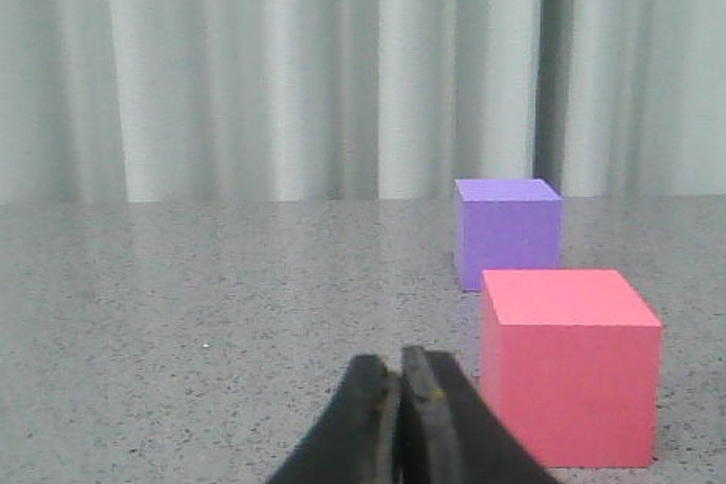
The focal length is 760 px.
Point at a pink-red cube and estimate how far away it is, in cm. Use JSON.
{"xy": [572, 338], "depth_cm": 28.7}
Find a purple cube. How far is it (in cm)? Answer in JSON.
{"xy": [509, 220], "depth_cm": 47.6}
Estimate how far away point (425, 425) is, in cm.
9.5
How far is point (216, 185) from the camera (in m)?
0.743
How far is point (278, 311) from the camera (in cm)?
45.7
